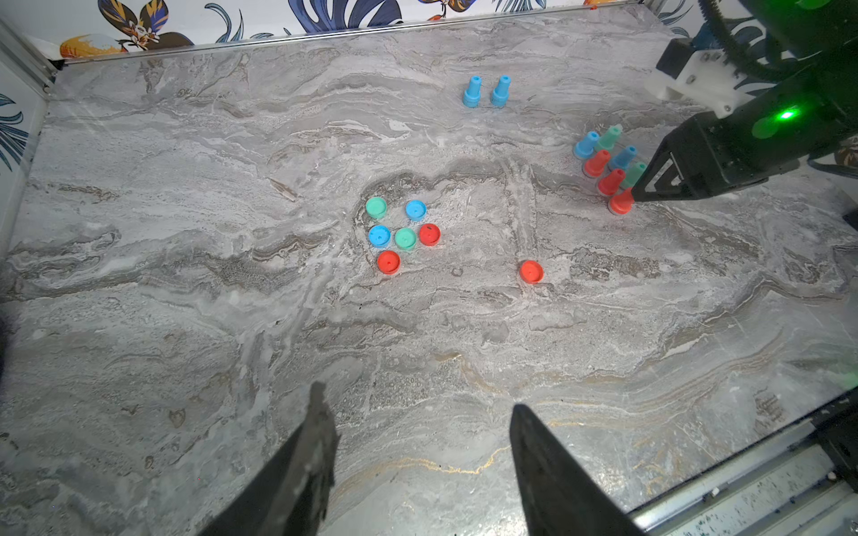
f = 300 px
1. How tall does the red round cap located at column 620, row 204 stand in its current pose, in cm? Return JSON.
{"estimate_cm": 2.0}
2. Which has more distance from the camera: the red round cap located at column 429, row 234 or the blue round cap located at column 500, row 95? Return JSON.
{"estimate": "blue round cap"}
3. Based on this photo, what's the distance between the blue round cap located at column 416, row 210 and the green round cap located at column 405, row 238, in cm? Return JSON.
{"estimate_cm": 4.2}
